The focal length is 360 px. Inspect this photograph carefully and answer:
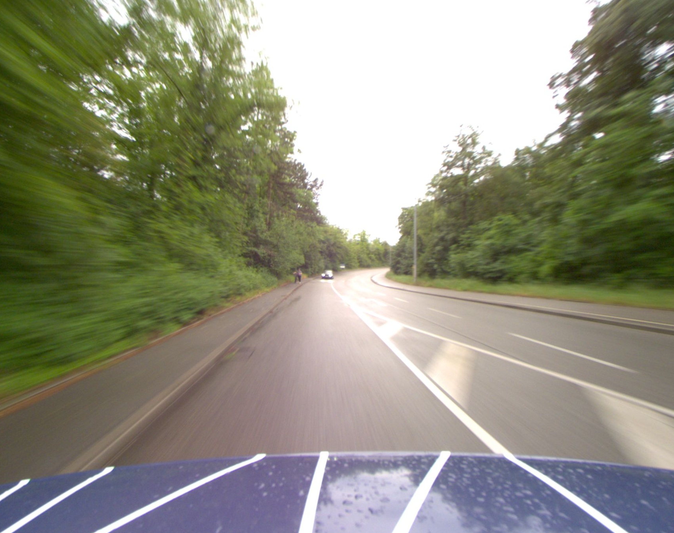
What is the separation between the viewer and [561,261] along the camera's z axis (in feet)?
61.0

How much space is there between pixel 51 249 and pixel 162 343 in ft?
8.46

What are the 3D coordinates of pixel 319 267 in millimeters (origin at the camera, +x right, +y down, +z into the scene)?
(-3498, 162, 70903)

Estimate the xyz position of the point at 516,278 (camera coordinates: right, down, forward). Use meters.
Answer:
(10.82, 0.73, 22.07)

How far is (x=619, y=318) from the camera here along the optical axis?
1079 centimetres

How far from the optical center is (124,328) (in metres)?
6.03

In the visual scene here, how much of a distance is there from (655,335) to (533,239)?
16111 mm

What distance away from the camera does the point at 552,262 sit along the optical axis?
62.6 feet

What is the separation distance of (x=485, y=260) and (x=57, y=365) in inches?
1044

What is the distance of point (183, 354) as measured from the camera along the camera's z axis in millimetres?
6490

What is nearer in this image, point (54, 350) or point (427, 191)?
point (54, 350)

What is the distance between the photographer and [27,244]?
531 centimetres

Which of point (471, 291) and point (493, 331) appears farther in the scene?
point (471, 291)

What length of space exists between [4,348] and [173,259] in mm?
6388

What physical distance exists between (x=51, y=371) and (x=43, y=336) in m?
0.57

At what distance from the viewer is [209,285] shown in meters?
11.1

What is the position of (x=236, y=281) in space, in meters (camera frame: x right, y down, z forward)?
(-4.07, 0.62, 14.26)

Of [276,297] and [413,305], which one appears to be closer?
[413,305]

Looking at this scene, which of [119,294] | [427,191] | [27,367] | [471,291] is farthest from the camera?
[427,191]

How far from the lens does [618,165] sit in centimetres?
1551

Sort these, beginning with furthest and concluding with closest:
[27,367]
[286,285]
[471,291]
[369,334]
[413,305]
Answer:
[286,285], [471,291], [413,305], [369,334], [27,367]

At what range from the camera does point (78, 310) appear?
17.9 ft

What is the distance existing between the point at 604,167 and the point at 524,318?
8.96 m
